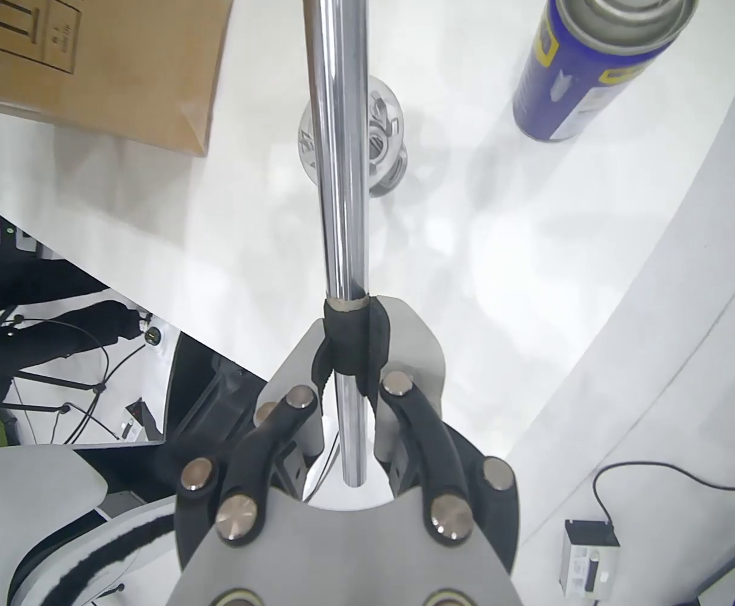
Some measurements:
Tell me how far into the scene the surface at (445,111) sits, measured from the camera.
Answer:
18.4 cm
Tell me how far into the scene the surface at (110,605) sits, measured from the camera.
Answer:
164.0 cm
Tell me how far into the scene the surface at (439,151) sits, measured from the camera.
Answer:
19.1 cm
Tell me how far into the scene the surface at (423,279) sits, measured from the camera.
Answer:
21.0 cm
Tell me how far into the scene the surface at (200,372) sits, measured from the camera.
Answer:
74.8 cm
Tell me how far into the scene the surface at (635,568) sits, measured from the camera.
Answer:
74.0 cm
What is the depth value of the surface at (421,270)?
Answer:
21.0 cm
